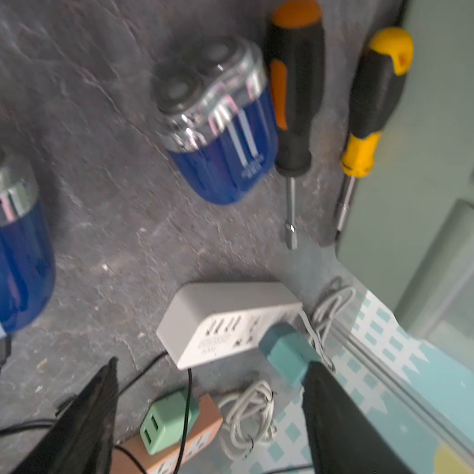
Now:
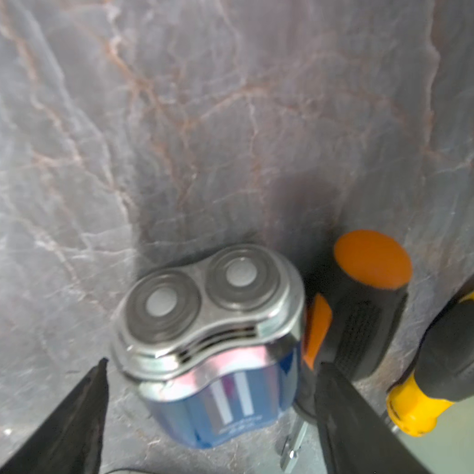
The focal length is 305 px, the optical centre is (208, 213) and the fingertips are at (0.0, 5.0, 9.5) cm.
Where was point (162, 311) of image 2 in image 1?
[179, 94]
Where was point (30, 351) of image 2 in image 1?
[103, 185]
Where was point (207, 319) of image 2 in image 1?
[207, 85]
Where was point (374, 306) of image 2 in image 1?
[308, 43]
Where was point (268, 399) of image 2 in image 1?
[263, 137]
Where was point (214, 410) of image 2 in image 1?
[234, 151]
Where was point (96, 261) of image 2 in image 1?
[125, 88]
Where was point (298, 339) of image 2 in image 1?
[267, 88]
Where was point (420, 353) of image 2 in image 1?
[351, 114]
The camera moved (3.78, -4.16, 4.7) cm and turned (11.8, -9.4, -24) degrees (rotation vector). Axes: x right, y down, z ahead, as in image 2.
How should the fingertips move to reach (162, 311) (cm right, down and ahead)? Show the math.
In image 1: (179, 94)
Lens distortion: small, but non-square pixels can throw off triangulation
Depth ≈ 8.4 cm
Right of the camera = (x - centre x) · depth / focal length = (162 - 208) · 8.4 / 305 = -1.3 cm
Down from the camera = (y - centre y) · depth / focal length = (311 - 213) · 8.4 / 305 = 2.7 cm
Offset = (right, down, depth) - fingertips = (-1.3, 2.7, 8.4) - (0.0, 5.0, 9.5) = (-1.3, -2.3, -1.1) cm
Would the fingertips close on that exact spot? no
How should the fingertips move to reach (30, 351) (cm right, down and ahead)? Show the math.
In image 1: (103, 185)
Lens distortion: small, but non-square pixels can throw off triangulation
Depth ≈ 10.5 cm
Right of the camera ≈ -6.2 cm
Down from the camera ≈ 4.5 cm
Offset = (right, down, depth) - fingertips = (-6.2, 4.5, 10.5) - (0.0, 5.0, 9.5) = (-6.2, -0.5, 1.0) cm
Would the fingertips close on that exact spot? no
